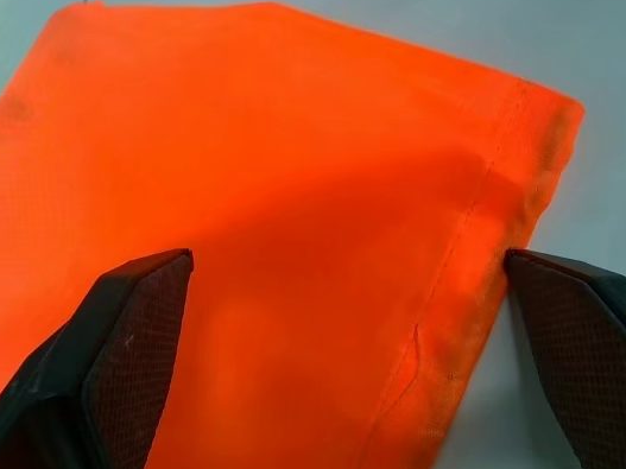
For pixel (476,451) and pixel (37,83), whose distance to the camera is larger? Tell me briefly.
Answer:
Pixel (37,83), by depth.
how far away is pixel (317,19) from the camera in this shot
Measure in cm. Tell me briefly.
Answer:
Roughly 13.4 centimetres.
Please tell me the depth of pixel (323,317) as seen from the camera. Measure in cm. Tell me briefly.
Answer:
Somewhere near 10.2 centimetres.
